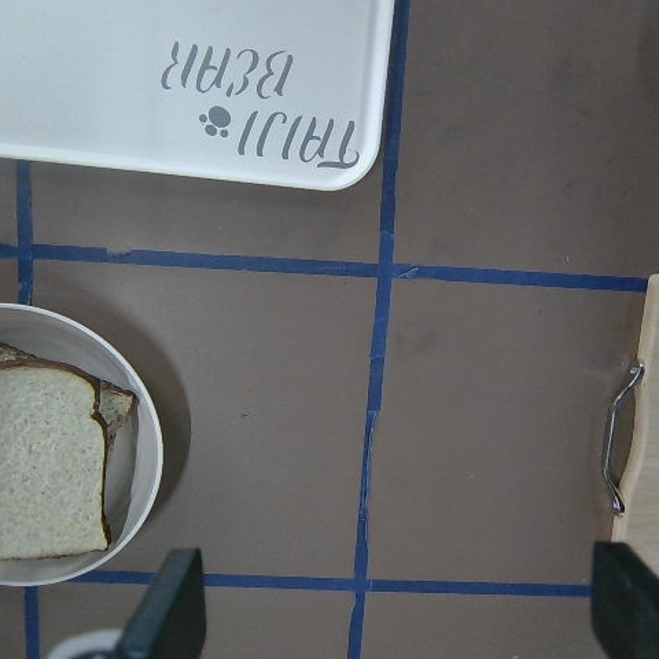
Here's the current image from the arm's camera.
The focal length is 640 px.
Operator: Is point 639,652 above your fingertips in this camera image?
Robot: No
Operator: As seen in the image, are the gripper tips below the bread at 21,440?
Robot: Yes
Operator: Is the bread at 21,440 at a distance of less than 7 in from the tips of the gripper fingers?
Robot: No
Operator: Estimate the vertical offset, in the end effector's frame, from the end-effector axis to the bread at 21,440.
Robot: Down by 1.4 in
